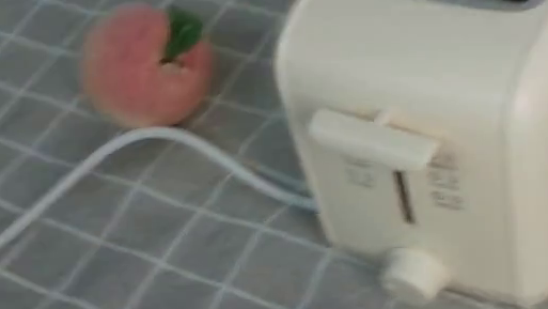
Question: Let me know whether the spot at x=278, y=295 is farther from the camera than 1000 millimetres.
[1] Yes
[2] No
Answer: 2

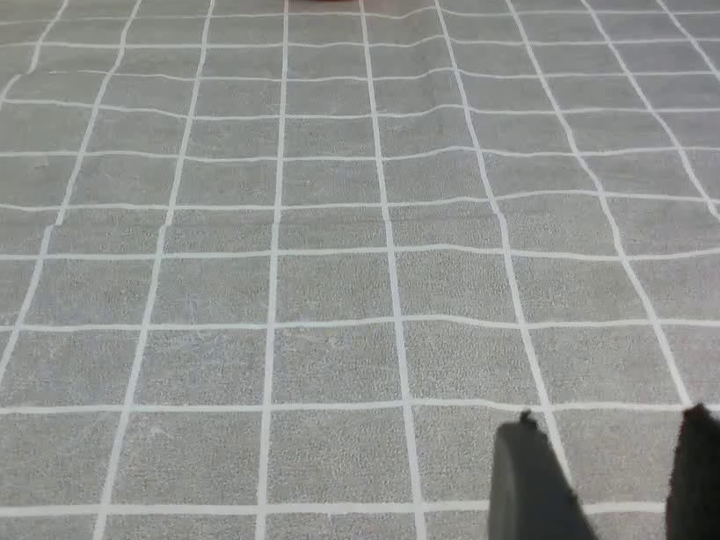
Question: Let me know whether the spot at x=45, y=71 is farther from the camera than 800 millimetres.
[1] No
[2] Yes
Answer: 1

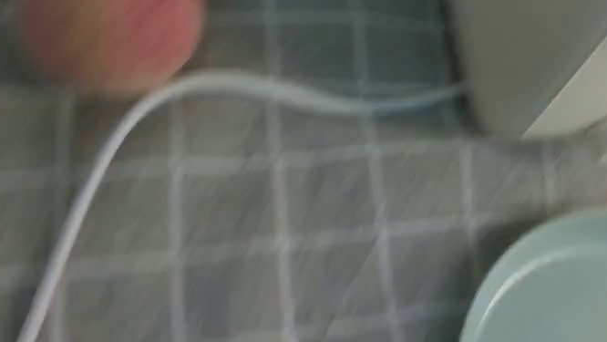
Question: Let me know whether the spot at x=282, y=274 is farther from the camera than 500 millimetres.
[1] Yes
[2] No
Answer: 2

